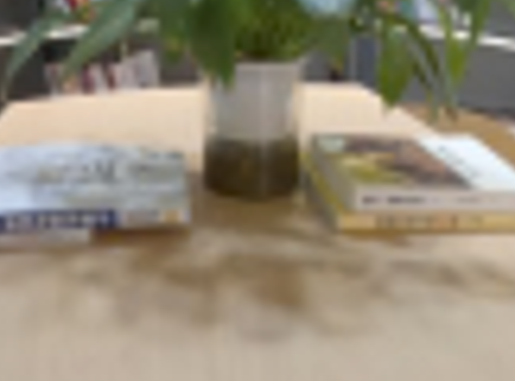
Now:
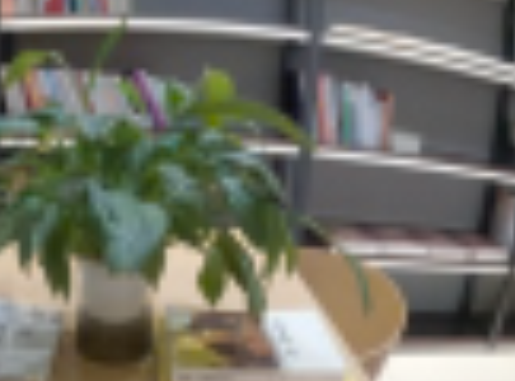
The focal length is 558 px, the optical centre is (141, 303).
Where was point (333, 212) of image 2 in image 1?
hidden
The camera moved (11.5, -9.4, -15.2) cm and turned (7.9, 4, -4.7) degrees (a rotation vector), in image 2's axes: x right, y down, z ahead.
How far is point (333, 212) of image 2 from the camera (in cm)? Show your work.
In image 1: hidden, so can't triangulate
Depth by eye ≈ 226.5 cm
